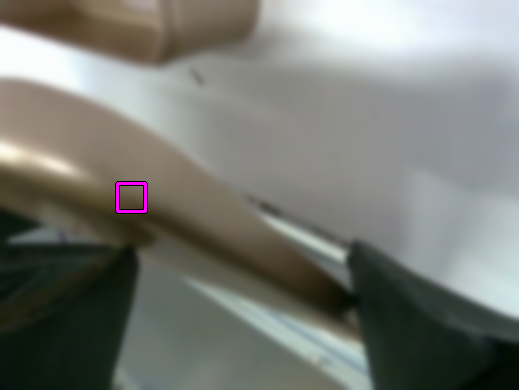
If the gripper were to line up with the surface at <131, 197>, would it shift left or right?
left
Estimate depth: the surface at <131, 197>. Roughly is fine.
10 cm
